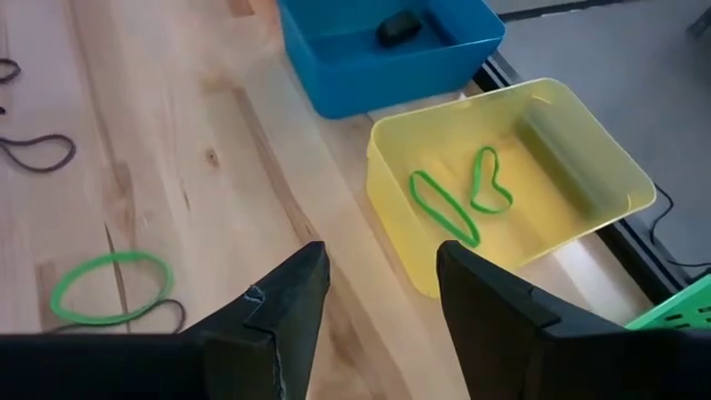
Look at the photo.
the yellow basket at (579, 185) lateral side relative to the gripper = right
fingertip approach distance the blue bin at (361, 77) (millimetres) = 207
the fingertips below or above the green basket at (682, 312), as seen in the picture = above
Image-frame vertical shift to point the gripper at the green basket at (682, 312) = down
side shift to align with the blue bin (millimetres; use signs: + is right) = -5
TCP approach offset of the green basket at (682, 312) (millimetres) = 98
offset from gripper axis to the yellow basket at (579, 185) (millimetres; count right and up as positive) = [183, -43]
